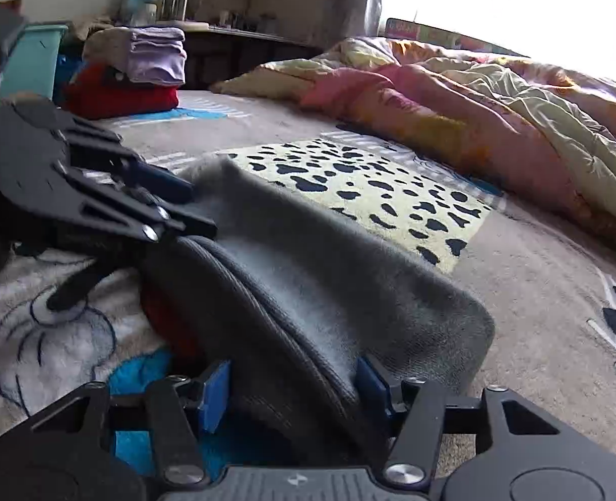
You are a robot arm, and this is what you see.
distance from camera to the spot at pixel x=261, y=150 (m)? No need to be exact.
0.48 meters
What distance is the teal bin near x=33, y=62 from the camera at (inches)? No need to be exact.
34 inches
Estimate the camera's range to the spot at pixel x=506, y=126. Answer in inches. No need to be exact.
23 inches
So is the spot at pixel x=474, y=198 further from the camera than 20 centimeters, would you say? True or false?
true
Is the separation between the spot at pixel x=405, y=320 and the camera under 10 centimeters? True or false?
false
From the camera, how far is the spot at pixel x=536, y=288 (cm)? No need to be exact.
30 centimeters
